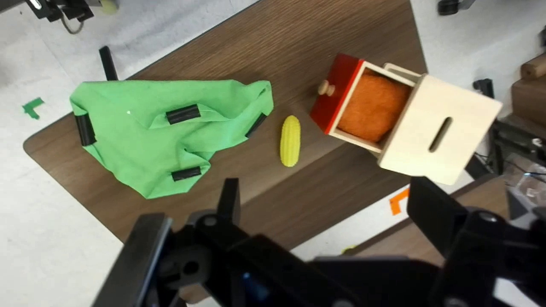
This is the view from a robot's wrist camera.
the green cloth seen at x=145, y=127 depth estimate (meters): 0.479
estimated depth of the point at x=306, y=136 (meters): 0.547
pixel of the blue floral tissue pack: not found
